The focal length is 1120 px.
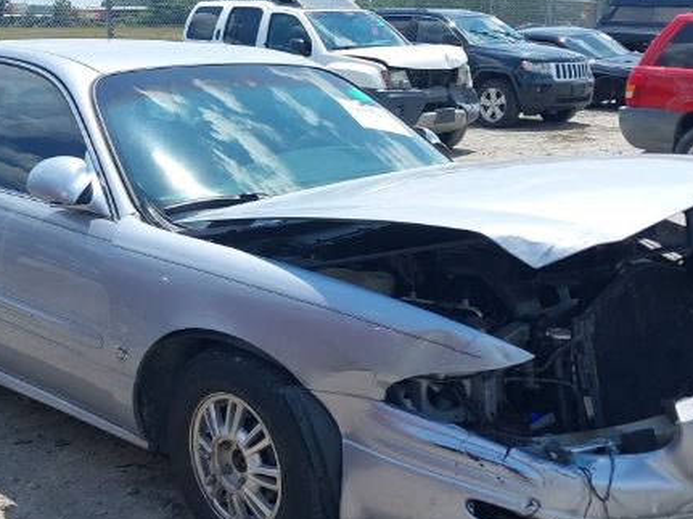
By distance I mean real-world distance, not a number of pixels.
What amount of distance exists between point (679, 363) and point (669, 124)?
780cm

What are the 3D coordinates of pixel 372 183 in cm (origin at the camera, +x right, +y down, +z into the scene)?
(10, -29, 431)

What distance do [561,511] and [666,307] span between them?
45.1 inches

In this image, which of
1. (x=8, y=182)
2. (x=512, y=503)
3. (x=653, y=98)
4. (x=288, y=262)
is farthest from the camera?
(x=653, y=98)

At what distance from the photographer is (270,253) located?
390cm

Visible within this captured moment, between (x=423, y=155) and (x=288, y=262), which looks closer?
(x=288, y=262)

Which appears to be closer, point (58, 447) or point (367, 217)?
point (367, 217)

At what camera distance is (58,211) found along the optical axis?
4.32m

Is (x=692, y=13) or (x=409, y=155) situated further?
(x=692, y=13)

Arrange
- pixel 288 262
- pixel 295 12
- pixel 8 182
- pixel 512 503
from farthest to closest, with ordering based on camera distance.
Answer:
pixel 295 12 → pixel 8 182 → pixel 288 262 → pixel 512 503

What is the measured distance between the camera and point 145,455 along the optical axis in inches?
184

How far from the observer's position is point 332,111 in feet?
16.4

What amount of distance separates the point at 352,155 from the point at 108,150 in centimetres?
106

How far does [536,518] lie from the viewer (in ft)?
10.5

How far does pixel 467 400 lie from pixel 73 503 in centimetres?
172

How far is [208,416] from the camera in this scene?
381 centimetres

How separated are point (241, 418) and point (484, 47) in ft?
46.2

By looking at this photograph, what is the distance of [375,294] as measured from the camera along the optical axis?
3.48 m

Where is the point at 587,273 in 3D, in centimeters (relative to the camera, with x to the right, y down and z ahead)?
(88, 5, 411)

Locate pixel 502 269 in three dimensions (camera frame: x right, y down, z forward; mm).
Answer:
(541, 35, 3913)

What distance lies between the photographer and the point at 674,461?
334 centimetres

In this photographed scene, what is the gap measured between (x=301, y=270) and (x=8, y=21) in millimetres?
18398

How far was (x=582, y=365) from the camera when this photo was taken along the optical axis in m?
3.60
